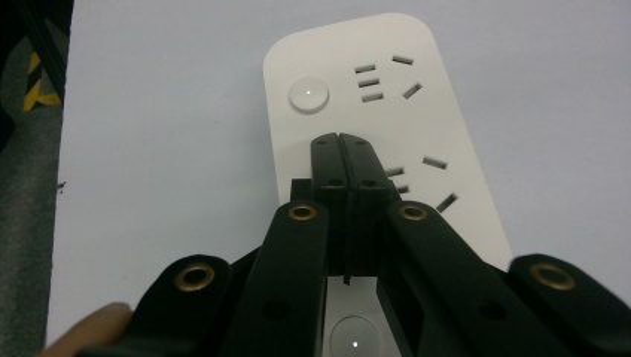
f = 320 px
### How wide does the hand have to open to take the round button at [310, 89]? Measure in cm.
Approximately 1.4 cm.

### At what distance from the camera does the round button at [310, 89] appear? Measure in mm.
Approximately 121 mm.

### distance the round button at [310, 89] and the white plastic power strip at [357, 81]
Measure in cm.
Approximately 1.8 cm.

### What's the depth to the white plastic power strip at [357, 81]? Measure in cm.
Approximately 12.2 cm.

